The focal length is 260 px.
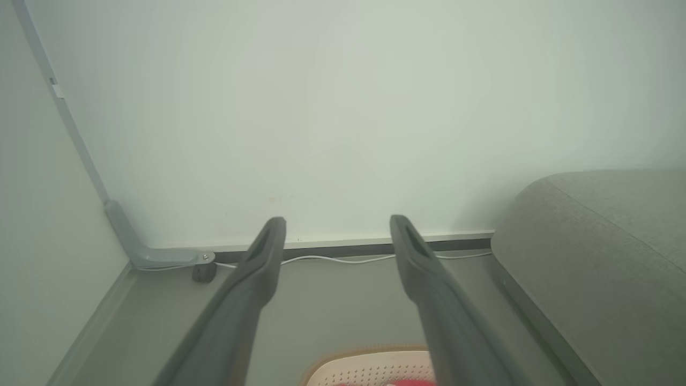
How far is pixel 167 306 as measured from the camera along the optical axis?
25.49 inches

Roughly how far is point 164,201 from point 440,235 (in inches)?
30.91

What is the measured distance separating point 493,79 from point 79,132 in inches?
35.21

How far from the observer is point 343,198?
2.339ft

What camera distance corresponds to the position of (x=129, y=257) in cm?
66.3

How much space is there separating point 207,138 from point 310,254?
42.1 cm

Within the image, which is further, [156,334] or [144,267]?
[144,267]

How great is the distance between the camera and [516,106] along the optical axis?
61.6 centimetres

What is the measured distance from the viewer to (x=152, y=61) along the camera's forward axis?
0.482 m

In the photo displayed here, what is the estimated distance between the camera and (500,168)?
0.715 meters

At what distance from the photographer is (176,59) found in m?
0.486

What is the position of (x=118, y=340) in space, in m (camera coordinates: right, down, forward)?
(-0.513, 0.314, 0.565)

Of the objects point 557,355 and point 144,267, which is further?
point 144,267

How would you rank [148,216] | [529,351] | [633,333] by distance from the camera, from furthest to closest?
[148,216] > [529,351] > [633,333]

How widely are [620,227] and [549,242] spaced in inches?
4.83

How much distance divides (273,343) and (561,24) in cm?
92.0

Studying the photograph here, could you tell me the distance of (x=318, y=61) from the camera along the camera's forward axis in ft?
1.704

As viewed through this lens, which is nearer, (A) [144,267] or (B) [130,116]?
(B) [130,116]

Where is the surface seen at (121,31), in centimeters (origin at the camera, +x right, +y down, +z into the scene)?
(-40.2, -30.8, 44.8)

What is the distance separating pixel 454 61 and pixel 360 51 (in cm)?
20.1

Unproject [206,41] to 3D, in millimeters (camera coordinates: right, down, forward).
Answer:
(-257, -299, 477)

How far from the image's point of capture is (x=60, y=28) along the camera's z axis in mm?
427

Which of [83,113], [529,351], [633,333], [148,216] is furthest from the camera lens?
[148,216]
